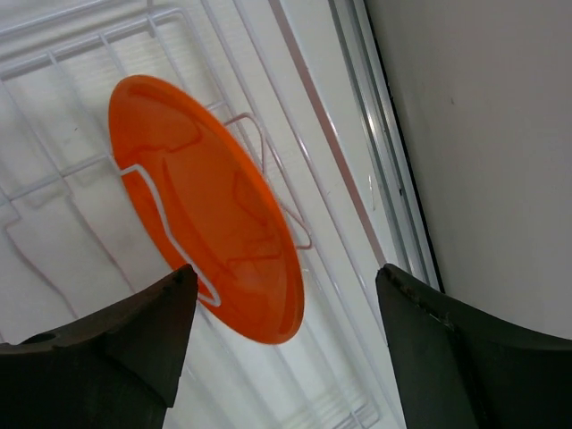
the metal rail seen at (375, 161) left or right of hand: Right
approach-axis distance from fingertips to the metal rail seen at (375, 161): 16.0 cm
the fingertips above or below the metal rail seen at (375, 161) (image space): Below
